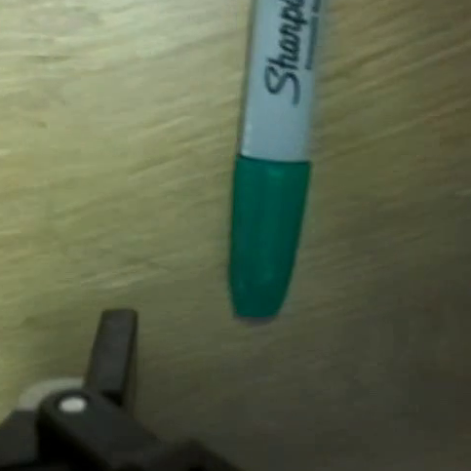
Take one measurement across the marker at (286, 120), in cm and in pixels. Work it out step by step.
Physical size ≈ 2.0 cm
Opposite edges: (241, 115), (311, 123)
Size in the image = √((311 - 241)² + (123 - 115)²) = 70 px
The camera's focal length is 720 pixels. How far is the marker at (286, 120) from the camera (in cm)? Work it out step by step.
Distance = focal length · physical size / size in the image = 720 · 2.0 / 70 = 20.6 cm
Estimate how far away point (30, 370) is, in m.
0.242
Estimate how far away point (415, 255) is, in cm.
24.2
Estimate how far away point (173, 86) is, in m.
0.213
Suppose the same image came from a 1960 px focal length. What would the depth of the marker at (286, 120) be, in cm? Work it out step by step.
Distance = focal length · physical size / size in the image = 1960 · 2.0 / 70 = 56.0 cm
